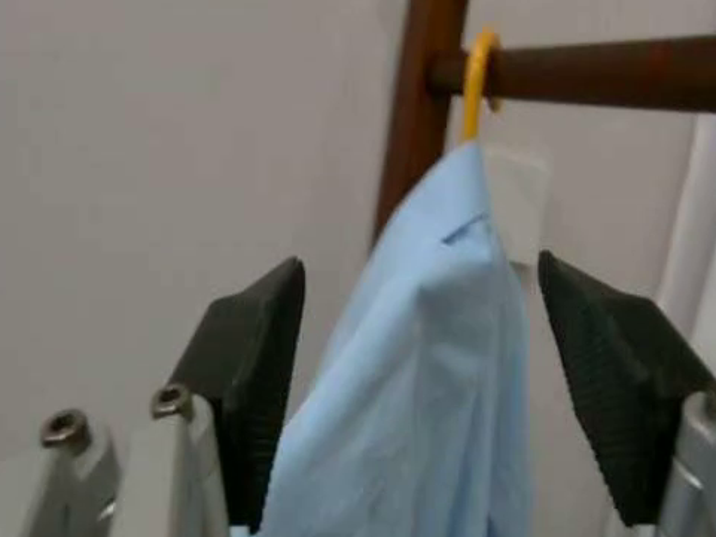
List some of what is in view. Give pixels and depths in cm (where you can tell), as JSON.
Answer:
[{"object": "clothes hanger", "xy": [474, 87]}, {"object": "wooden rail", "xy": [654, 63], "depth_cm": 21.5}]

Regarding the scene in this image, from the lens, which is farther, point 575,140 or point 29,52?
point 575,140

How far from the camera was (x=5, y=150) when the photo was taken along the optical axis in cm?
41.2

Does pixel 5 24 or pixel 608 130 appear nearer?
pixel 5 24

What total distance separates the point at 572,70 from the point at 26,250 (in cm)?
43.7

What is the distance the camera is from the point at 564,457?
2.047 feet

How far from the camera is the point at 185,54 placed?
43.6 cm

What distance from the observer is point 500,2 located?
488 mm

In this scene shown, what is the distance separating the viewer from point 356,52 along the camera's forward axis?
0.47 meters

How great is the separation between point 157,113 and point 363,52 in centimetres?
19.3

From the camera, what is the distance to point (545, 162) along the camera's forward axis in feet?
1.82

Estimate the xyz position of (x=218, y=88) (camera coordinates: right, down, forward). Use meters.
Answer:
(-0.125, -0.121, 0.447)

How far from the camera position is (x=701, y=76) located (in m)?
0.20

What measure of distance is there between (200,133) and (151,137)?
0.135 feet

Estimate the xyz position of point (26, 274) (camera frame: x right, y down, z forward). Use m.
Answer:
(-0.285, 0.004, 0.428)

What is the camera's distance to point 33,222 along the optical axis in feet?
1.39

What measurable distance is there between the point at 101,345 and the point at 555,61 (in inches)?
16.36
